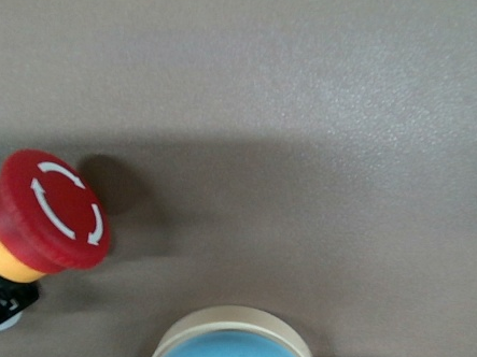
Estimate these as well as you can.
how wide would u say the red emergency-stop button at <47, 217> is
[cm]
3.5
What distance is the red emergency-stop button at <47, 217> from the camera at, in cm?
11.0
